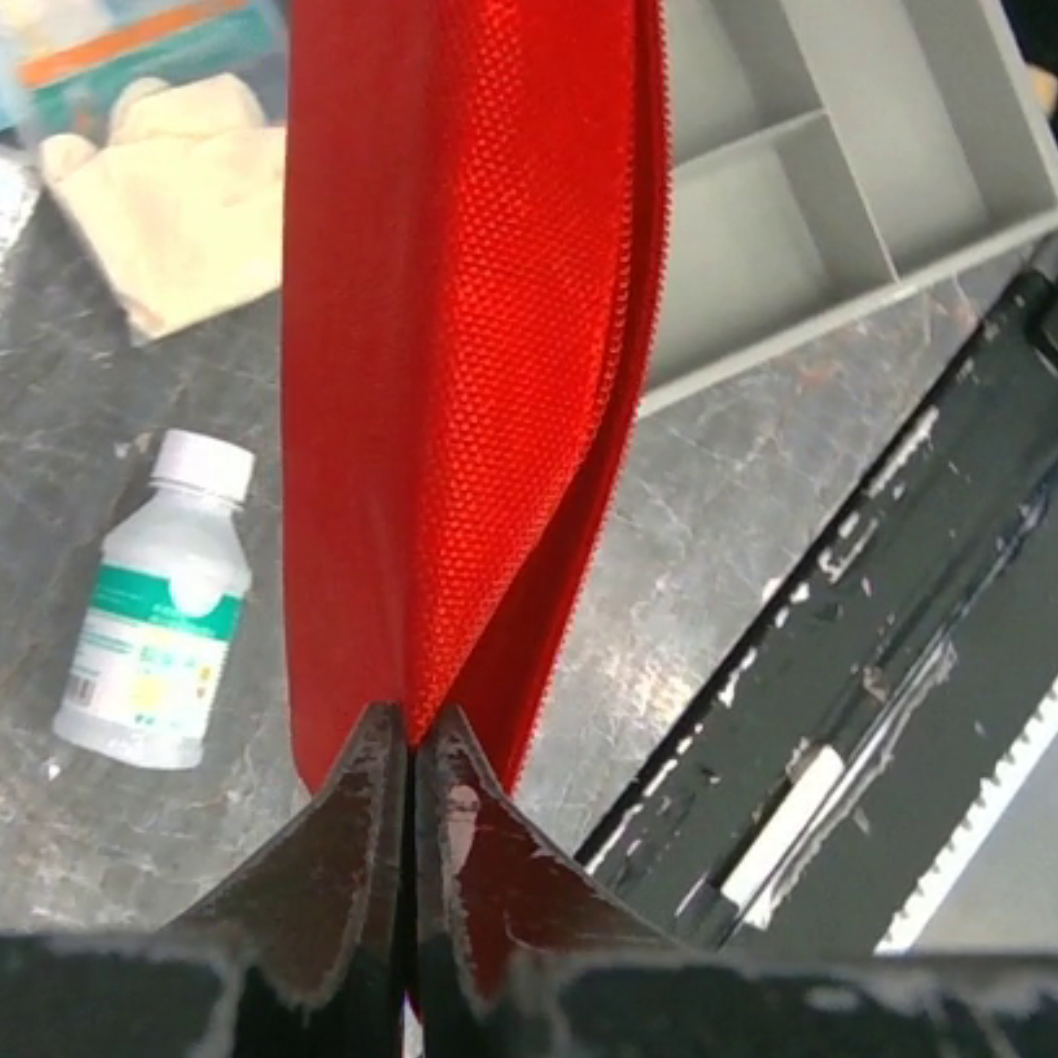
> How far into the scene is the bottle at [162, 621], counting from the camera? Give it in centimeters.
32.8 centimeters.
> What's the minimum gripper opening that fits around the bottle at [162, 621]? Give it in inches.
1.6 inches.
